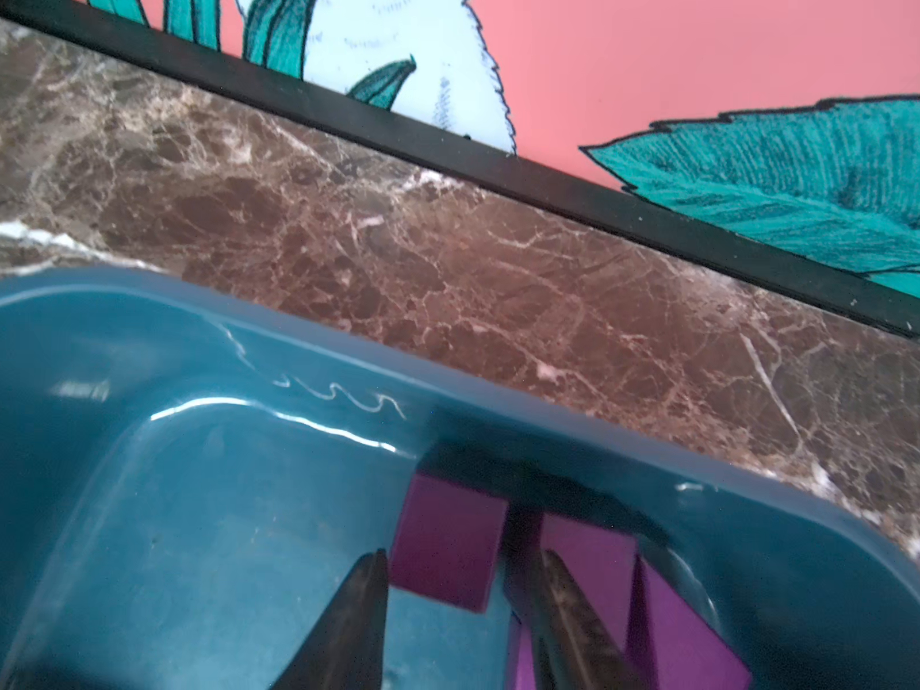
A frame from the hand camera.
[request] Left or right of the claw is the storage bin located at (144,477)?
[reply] Left, no doubt.
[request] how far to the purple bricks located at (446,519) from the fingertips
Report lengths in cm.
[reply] It's 1.5 cm.
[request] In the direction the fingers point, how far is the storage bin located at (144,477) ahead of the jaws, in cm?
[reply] 3.5 cm.
